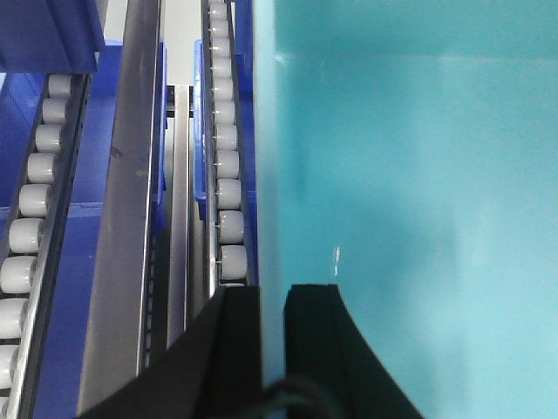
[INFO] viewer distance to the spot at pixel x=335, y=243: 0.214m
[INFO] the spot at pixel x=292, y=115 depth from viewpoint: 0.229m
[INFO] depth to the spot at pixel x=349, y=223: 0.210m
